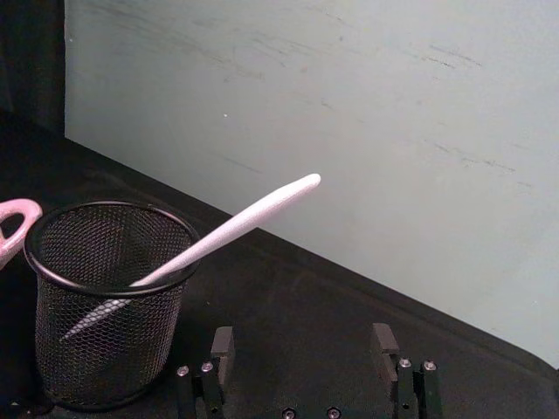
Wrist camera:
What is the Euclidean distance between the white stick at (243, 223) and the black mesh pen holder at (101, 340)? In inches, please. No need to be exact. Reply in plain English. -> The straight-line distance between the white stick at (243, 223) and the black mesh pen holder at (101, 340) is 4 in.
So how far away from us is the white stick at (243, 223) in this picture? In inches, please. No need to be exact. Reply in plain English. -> The camera sees the white stick at (243, 223) at a depth of 7 in.
